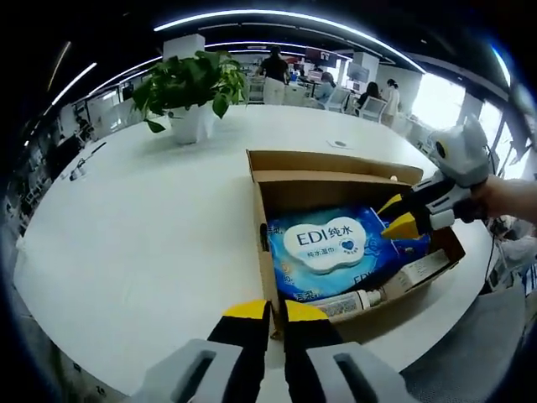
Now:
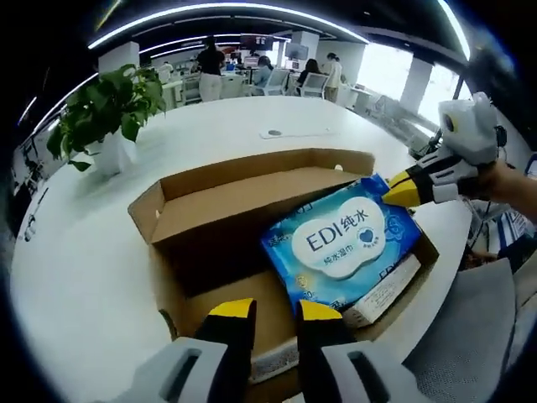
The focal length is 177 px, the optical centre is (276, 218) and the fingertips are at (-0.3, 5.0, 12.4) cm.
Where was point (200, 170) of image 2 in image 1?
[286, 153]
